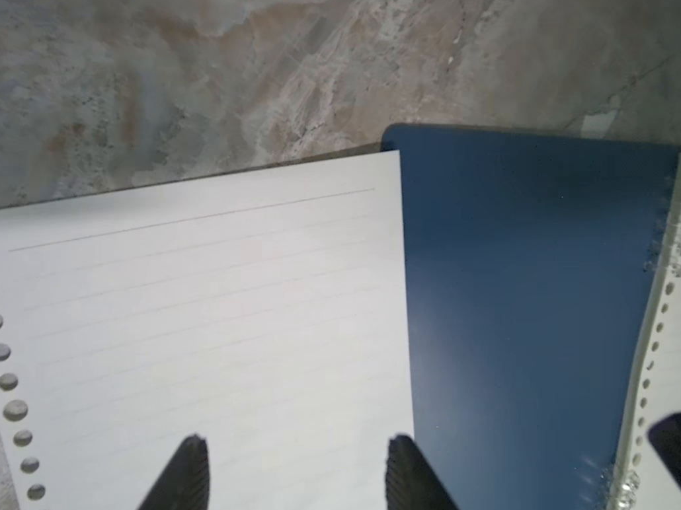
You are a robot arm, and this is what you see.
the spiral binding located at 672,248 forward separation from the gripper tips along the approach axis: 0.123 metres
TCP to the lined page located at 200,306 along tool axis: 0.062 metres
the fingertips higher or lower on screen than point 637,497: Higher
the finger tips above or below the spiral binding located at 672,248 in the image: Below
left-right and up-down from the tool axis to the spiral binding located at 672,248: Right: 0.186 metres, down: 0.031 metres
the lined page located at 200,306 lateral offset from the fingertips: Left: 0.034 metres
